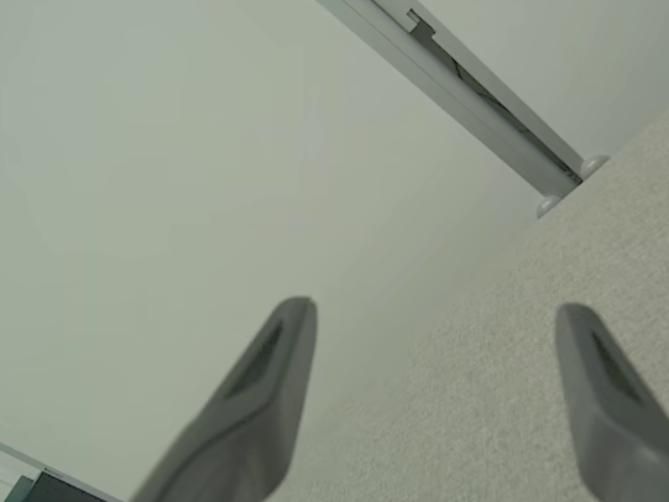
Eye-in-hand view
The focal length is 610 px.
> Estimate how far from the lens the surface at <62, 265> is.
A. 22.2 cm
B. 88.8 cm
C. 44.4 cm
B
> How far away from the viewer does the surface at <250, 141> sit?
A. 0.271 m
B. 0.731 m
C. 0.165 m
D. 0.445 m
B
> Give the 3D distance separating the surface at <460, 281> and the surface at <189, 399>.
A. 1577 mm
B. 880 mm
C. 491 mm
C
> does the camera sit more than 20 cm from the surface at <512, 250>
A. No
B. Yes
B
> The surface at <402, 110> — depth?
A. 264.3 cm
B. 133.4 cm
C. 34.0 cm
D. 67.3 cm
D
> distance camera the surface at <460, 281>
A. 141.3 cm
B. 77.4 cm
B
